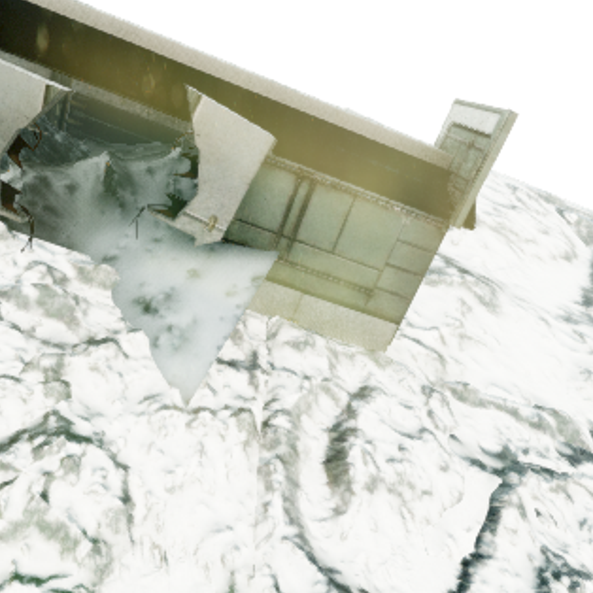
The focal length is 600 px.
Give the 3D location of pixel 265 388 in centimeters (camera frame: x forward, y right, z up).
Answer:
(869, -46, -137)

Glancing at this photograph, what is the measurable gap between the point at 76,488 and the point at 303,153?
20.7ft

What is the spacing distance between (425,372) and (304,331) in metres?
2.36

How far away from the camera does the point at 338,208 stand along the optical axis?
9917 millimetres

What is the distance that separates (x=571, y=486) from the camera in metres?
9.35

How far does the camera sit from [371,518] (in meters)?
7.18

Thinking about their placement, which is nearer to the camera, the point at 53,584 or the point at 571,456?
the point at 53,584

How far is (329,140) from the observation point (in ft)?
33.9

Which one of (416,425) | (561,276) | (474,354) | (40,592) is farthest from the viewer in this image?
(561,276)

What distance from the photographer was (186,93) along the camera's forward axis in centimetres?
979

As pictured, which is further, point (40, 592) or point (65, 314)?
point (65, 314)

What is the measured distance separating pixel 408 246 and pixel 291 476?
4.61 metres

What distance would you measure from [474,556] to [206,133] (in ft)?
22.6

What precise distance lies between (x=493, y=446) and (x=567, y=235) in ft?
51.5

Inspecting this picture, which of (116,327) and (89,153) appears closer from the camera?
(116,327)

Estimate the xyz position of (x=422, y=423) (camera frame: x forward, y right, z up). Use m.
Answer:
(9.33, 1.96, -2.03)

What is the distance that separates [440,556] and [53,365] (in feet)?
17.4

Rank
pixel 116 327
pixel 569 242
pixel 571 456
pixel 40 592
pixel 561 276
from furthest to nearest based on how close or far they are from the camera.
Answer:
pixel 569 242, pixel 561 276, pixel 571 456, pixel 116 327, pixel 40 592

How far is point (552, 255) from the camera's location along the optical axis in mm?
20019

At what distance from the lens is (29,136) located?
38.7 ft

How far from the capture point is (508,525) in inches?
311

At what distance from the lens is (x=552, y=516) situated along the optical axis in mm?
8528

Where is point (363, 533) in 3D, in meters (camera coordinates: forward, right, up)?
(6.96, 0.81, -2.86)
